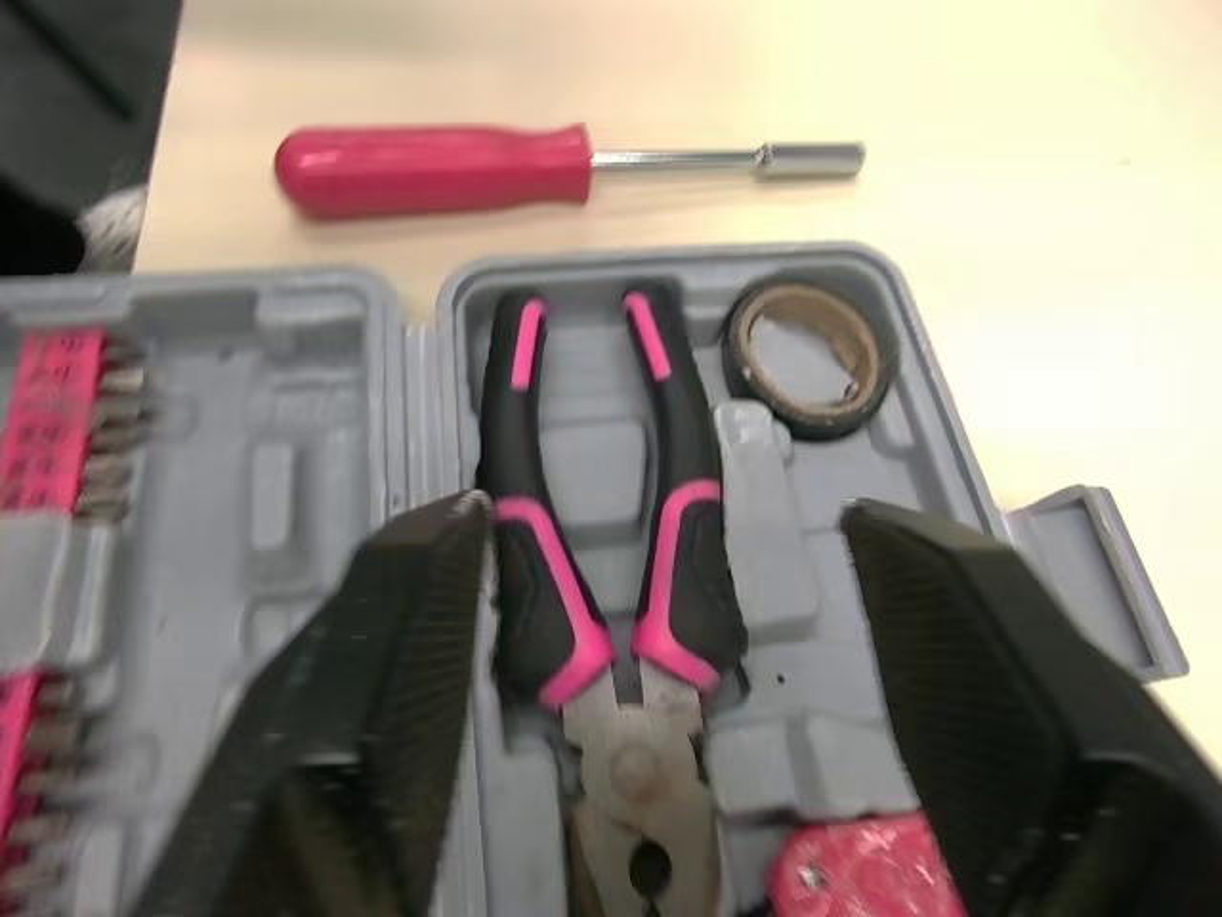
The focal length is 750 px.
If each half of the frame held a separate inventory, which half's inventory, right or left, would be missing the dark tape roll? left
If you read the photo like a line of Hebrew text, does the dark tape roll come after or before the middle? before
